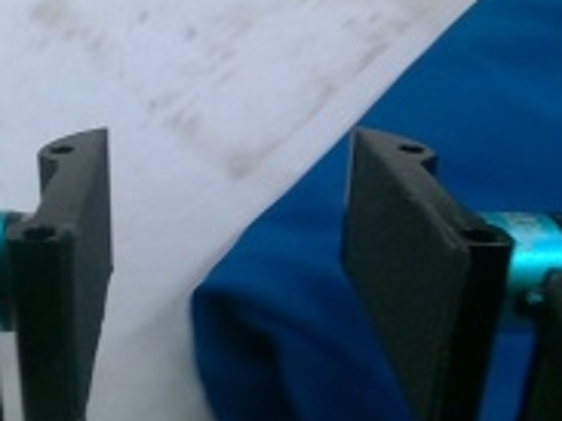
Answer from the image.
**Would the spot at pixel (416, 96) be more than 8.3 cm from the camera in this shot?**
Yes.

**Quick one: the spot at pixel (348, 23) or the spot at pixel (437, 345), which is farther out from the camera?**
The spot at pixel (348, 23).

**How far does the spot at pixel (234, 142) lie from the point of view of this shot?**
16.1 cm.

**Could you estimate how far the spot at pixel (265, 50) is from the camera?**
18.0 cm.

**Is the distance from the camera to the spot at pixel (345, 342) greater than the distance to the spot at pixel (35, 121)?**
No.

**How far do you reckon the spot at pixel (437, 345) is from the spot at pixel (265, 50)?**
11.5 cm.

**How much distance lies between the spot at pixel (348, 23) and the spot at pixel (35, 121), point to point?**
9.4 cm.

